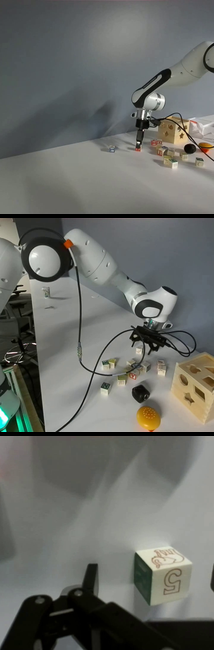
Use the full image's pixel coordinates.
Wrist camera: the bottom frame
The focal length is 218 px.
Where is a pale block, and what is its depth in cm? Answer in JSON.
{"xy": [170, 581], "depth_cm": 14.7}
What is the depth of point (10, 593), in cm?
15.2
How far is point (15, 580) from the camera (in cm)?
14.9
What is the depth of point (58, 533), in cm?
14.5
